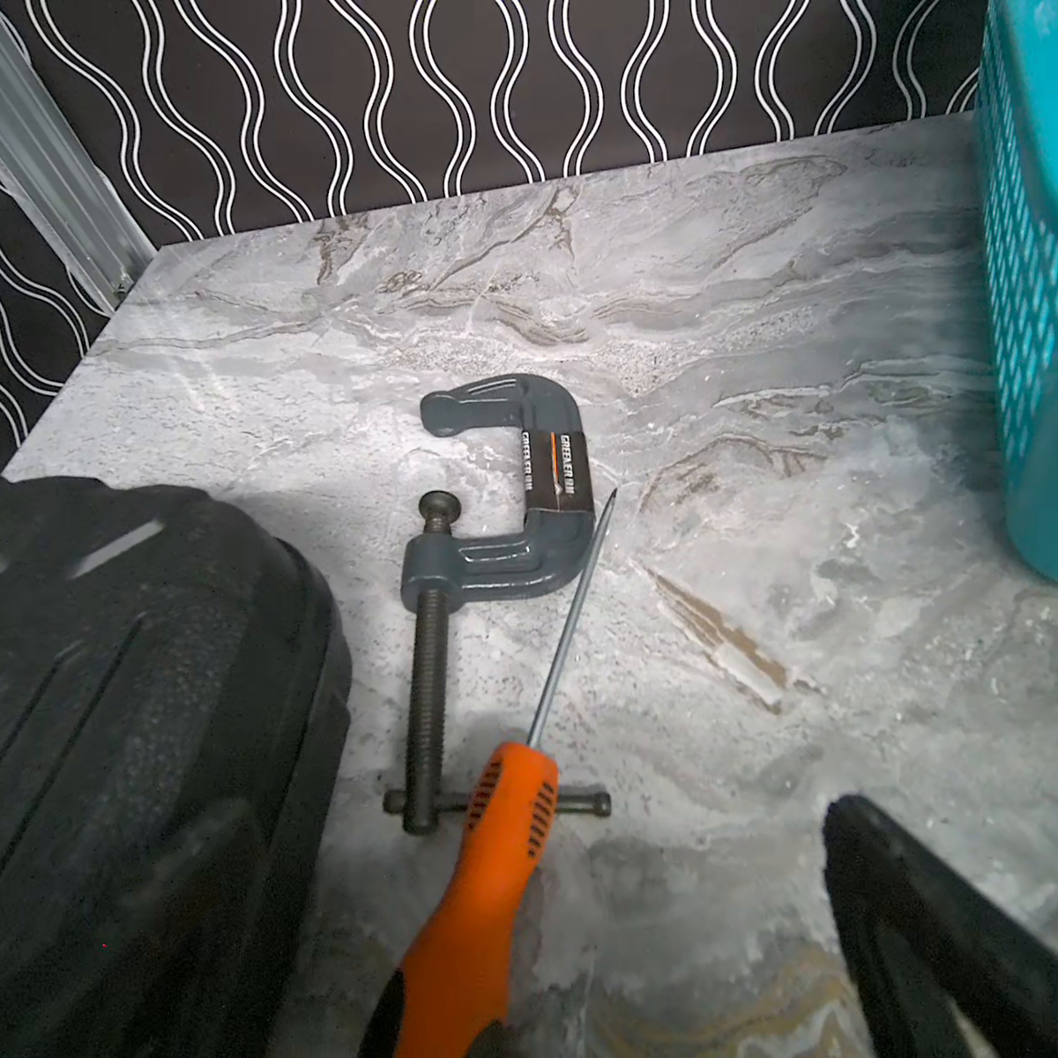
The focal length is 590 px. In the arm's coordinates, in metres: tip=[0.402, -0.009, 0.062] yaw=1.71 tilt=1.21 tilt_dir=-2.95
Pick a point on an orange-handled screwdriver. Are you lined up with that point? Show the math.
Orange-handled screwdriver: at (443, 1008)
Where the gripper would land if lowered vertically: (578, 903)
Error right in the picture ≈ -0.022 m
Error up in the picture ≈ -0.018 m
Picture right, in the arm's axes = (cos(yaw), sin(yaw)) = (cos(1.71), sin(1.71)) = (-0.139, 0.990)
Picture up, in the arm's axes = (-sin(yaw), cos(yaw)) = (-0.990, -0.139)
Move = error right * picture right + error up * picture up = -0.022 * (-0.139, 0.990) + (-0.018) * (-0.990, -0.139) = (0.021, -0.019) m
Target = tip + move = (0.402, -0.009) + (0.021, -0.019) = (0.423, -0.028) m
Length of the move = sqrt(0.021^2 + (-0.019)^2) = 0.028 m
Lined up (within 0.02 m)? 0.028 >= 0.02, so no
